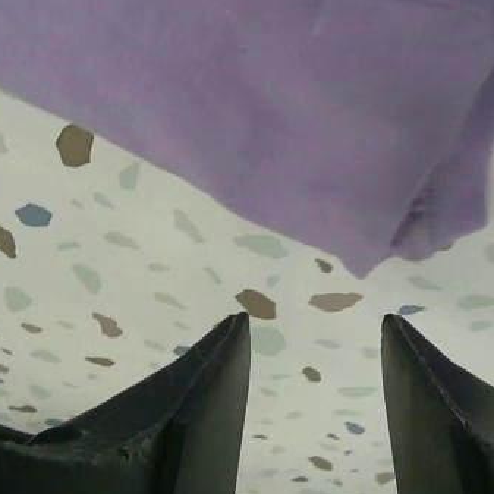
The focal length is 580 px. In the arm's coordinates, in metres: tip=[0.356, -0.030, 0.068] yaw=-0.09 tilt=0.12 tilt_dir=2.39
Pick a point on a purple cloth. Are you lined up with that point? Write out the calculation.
Purple cloth: pixel (318, 54)
Going straight down, the gripper lands at: (332, 177)
Error right in the image ≈ -0.005 m
Error up in the image ≈ 0.042 m
Image right, in the arm's axes = (cos(yaw), sin(yaw)) = (cos(-0.09), sin(-0.09)) = (0.996, -0.090)
Image up, in the arm's axes = (-sin(yaw), cos(yaw)) = (0.090, 0.996)
Move = error right × image right + error up × image up = -0.005 × (0.996, -0.090) + 0.042 × (0.090, 0.996) = (-0.001, 0.042) m
Target = tip + move = (0.356, -0.030) + (-0.001, 0.042) = (0.355, 0.012) m
Length of the move = √((-0.001)² + 0.042²) = 0.042 m
Lined up (within 0.02 m)? 0.042 ≥ 0.02, so no
